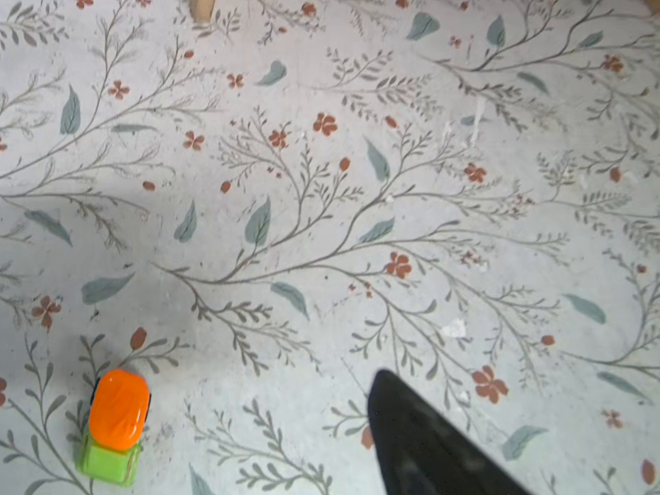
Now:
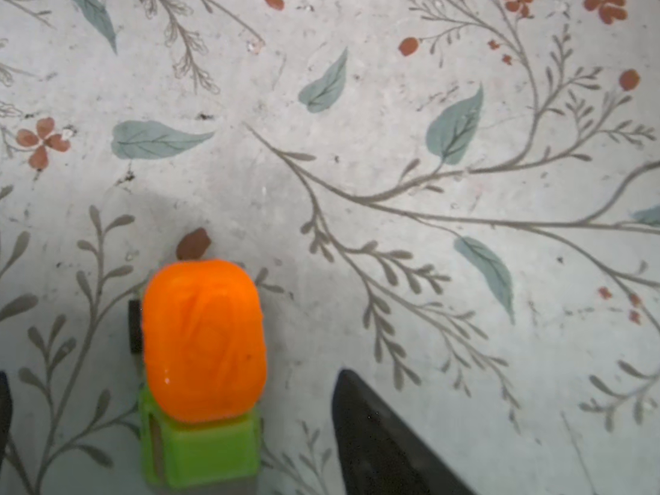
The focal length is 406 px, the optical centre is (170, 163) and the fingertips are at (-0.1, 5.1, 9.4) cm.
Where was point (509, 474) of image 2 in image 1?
[321, 399]
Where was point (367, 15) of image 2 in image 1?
[200, 177]
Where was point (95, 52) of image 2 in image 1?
[61, 250]
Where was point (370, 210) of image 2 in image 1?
[224, 285]
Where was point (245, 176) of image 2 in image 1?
[156, 290]
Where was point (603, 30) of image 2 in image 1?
[326, 140]
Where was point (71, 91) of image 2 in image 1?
[54, 277]
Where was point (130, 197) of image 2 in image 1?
[99, 324]
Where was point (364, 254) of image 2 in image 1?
[226, 310]
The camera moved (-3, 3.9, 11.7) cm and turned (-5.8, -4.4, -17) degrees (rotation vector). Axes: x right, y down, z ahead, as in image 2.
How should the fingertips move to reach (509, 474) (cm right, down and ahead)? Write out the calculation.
In image 1: (321, 399)
Lens distortion: small
Without the rotation = (321, 399) rotated by (5.8, 4.4, 17) degrees = (279, 389)
Shift in x = 279 - 509 = -230 px
Pixels from centre = 279 - 170 = 109 px
Depth = (focal length * move right - pixels from centre * move ahead) / shift = (406 * (-3) - 109 * 11.7) / (-230) = (-1218 - 1275.3) / (-230) = -2493.3 / (-230) = 10.8 cm
Right of the camera ≈ 9.0 cm
Down from the camera ≈ 7.8 cm
Offset = (right, down, depth) - fingertips = (9.0, 7.8, 10.8) - (-0.1, 5.1, 9.4) = (9.1, 2.7, 1.4) cm
Between the fingers? no
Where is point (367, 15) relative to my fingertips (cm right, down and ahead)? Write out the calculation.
In image 1: (200, 177)
Lens distortion: small
Without the rotation = (200, 177) rotated by (5.8, 4.4, 17) degrees = (232, 149)
Shift in x = 232 - 367 = -135 px
Pixels from centre = 232 - 170 = 62 px
Depth = (focal length * move right - pixels from centre * move ahead) / shift = (406 * (-3) - 62 * 11.7) / (-135) = (-1218 - 725.4) / (-135) = -1943.4 / (-135) = 14.4 cm
Right of the camera ≈ 7.0 cm
Down from the camera ≈ -4.9 cm
Offset = (right, down, depth) - fingertips = (7.0, -4.9, 14.4) - (-0.1, 5.1, 9.4) = (7.1, -10.0, 5.0) cm
Between the fingers? no
